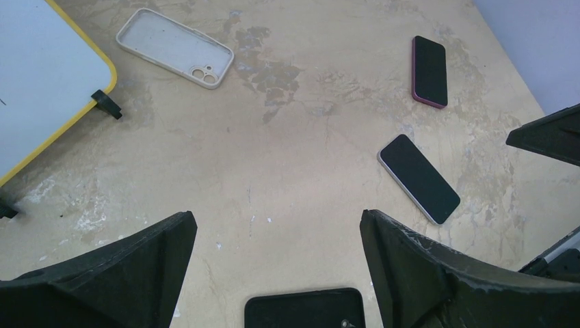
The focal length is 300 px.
1. Does the end effector have to travel left to line up with the phone at <431, 194>?
no
2. How far does the arm still need to advance before the fingertips are even with the phone at <431, 194> in centimeters?
19.5
